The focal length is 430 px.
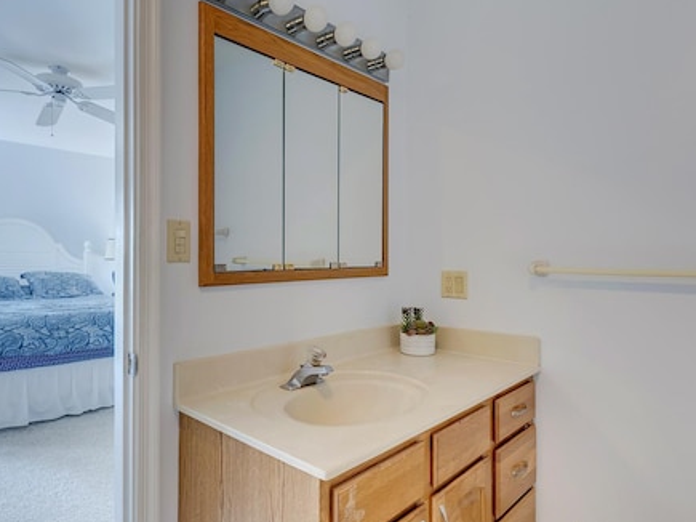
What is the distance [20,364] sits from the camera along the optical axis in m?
2.78

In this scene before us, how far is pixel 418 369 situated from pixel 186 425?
2.64 ft

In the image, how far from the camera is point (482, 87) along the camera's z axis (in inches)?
69.3

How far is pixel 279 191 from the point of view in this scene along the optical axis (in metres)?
1.40

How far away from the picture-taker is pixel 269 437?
91cm

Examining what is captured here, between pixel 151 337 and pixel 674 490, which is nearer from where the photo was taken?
pixel 151 337

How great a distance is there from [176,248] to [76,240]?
4855mm

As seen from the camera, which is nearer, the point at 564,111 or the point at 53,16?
the point at 564,111

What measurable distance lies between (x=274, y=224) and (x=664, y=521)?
153 cm

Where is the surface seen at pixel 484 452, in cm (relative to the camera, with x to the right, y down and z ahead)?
(39, 56, 133)

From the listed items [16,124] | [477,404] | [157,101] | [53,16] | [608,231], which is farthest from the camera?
[16,124]

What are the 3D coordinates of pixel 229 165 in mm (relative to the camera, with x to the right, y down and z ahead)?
(-353, -279, 1234)

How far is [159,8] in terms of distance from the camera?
102 centimetres

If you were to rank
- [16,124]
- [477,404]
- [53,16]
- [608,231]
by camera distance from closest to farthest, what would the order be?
[477,404] < [608,231] < [53,16] < [16,124]

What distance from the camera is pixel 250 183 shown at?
4.27 feet

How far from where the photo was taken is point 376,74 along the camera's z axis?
1760 millimetres

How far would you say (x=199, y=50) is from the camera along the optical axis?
1143 mm

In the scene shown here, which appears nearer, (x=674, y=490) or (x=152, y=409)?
(x=152, y=409)

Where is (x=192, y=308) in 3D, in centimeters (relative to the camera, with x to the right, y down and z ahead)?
(-43, 13, 114)

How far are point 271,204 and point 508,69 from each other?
1057 mm

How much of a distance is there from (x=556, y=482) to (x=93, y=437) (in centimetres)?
272

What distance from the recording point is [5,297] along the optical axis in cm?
395

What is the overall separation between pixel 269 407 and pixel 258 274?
0.40 metres
